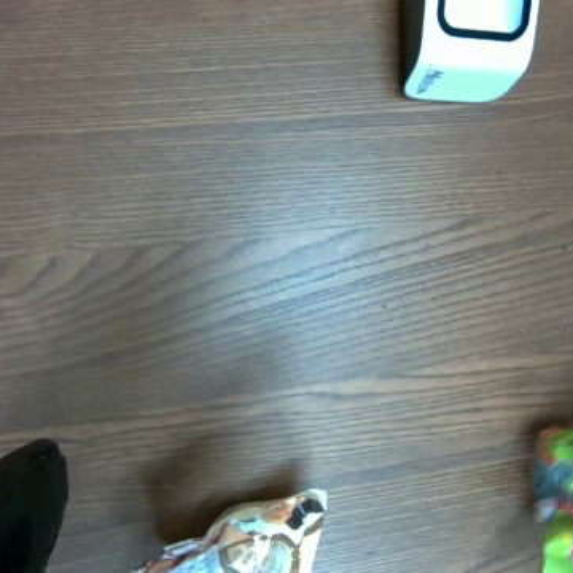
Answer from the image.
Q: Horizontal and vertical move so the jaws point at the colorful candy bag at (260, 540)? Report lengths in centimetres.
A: Left by 4.8 cm; down by 22.9 cm.
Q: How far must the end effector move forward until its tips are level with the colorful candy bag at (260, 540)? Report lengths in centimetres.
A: Approx. 16.2 cm.
